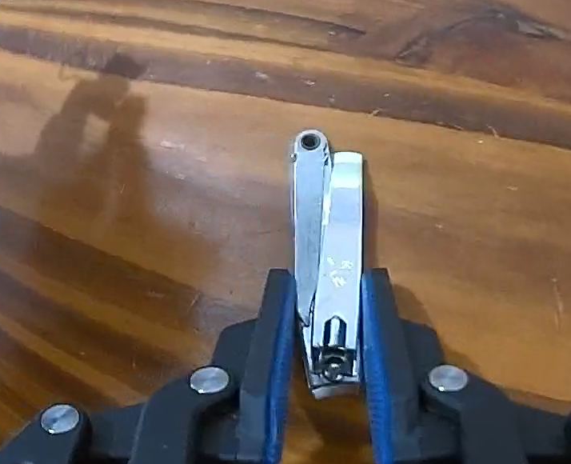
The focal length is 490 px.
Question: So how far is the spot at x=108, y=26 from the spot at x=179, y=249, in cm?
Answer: The estimated distance from the spot at x=179, y=249 to the spot at x=108, y=26 is 10.2 cm.

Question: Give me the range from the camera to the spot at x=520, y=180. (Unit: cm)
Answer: From the lens, the spot at x=520, y=180 is about 13.3 cm away.

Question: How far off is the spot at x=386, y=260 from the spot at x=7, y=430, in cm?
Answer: The estimated distance from the spot at x=386, y=260 to the spot at x=7, y=430 is 13.7 cm.

